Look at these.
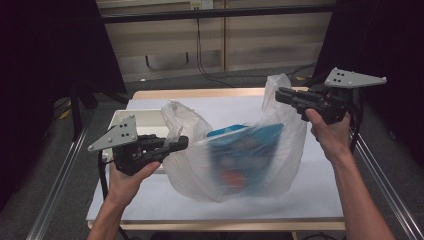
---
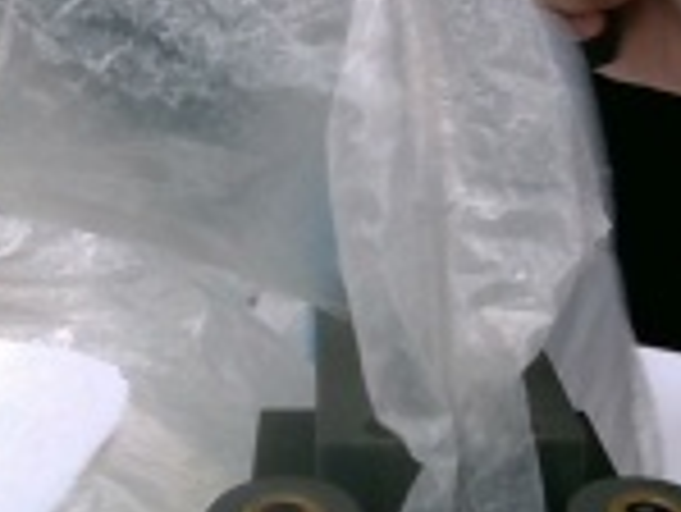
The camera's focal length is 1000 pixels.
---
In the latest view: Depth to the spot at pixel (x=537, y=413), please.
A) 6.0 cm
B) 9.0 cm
B) 9.0 cm

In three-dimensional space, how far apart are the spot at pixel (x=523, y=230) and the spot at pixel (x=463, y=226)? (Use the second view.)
0.6 cm

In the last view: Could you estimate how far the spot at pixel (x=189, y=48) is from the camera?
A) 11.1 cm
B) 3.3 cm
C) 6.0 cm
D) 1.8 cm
A) 11.1 cm

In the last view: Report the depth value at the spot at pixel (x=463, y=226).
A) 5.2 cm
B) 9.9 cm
B) 9.9 cm

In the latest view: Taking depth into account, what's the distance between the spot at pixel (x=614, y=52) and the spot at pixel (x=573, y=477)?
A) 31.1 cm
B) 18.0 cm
A) 31.1 cm

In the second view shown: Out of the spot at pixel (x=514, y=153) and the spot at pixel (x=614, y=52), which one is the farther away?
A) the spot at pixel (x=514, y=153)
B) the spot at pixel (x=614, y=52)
B) the spot at pixel (x=614, y=52)

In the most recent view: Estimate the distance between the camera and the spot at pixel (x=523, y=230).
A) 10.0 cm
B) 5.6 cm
A) 10.0 cm

